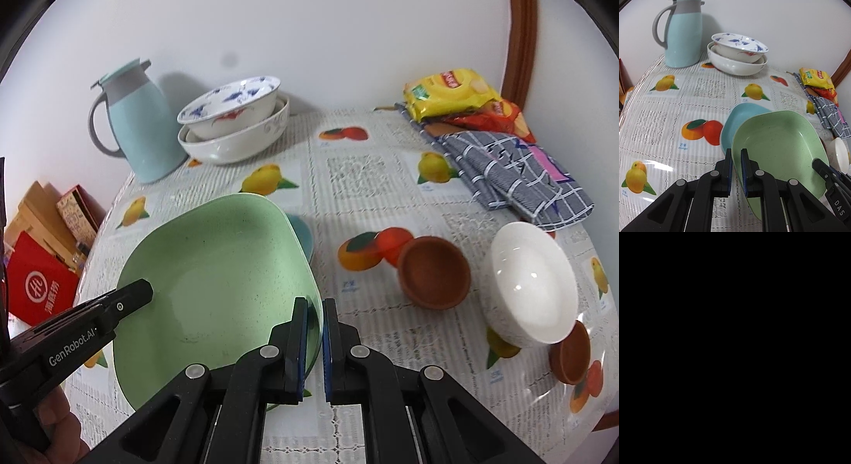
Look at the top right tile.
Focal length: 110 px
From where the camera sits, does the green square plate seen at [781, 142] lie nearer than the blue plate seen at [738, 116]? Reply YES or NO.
YES
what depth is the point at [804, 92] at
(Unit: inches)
16.1 inches
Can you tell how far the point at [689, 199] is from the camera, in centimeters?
5.7 centimeters
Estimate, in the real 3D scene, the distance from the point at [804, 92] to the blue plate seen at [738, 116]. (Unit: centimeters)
37.5 centimeters
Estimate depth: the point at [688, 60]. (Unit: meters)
0.290 meters
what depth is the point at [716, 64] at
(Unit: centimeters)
27.4 centimeters
